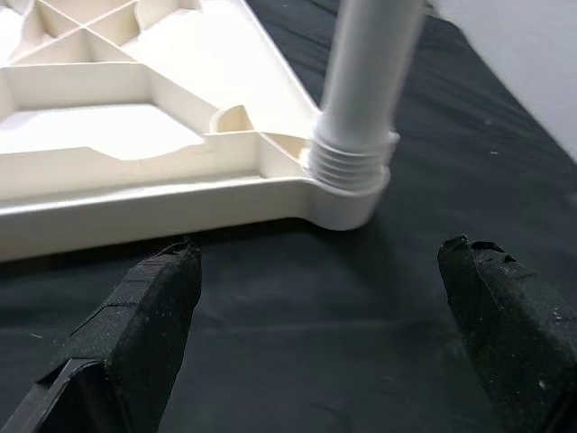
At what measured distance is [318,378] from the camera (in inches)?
6.44

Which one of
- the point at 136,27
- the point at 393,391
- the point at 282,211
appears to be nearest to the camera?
the point at 393,391

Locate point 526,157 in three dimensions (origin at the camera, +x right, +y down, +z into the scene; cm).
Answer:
(20.5, -5.1, 31.9)

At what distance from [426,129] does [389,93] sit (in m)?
0.17

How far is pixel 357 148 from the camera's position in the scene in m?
0.20

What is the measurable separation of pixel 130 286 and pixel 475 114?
0.38m

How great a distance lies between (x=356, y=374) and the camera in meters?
0.17

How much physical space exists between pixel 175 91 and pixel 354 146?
162 mm

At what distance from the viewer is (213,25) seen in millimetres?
410

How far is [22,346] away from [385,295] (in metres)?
0.18

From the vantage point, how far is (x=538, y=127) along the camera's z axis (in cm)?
35.8

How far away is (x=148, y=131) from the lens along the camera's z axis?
27.8 centimetres

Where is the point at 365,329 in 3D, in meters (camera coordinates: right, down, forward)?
(0.036, 0.059, 0.183)

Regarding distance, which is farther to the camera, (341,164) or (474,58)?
(474,58)

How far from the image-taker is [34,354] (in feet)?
0.52

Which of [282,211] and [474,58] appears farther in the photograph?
[474,58]

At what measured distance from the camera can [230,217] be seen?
0.714 ft

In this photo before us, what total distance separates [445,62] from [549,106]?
0.13 metres

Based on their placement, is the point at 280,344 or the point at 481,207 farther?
the point at 481,207

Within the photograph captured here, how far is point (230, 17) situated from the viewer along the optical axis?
42.9cm

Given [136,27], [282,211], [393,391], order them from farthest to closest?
1. [136,27]
2. [282,211]
3. [393,391]

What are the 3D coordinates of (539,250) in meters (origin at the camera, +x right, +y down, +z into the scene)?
(0.165, 0.024, 0.242)

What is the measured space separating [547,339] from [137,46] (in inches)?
16.17
